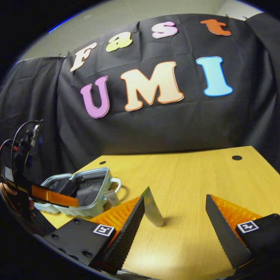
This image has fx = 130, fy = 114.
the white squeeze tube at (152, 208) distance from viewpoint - 23.9cm
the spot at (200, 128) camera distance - 64.4cm
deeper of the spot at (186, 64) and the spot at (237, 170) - the spot at (186, 64)
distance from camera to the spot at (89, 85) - 83.5cm
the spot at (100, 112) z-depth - 86.0cm
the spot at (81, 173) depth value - 63.0cm
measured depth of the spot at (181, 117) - 66.7cm
